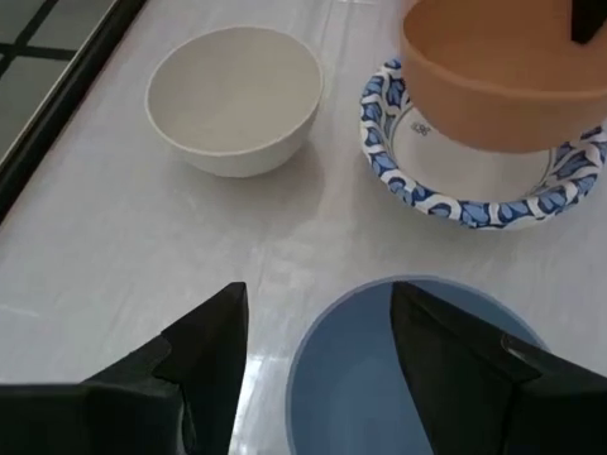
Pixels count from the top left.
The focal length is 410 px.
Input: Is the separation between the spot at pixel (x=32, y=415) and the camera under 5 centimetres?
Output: Yes
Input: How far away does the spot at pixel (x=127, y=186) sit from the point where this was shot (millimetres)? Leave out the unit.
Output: 370
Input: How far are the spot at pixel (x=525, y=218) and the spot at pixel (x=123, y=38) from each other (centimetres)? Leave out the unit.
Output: 46.0
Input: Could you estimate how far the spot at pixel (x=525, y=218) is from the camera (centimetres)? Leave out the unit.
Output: 28.1
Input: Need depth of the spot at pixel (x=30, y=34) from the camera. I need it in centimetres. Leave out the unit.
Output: 142.8
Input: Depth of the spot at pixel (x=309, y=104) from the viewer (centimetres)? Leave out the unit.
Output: 34.5
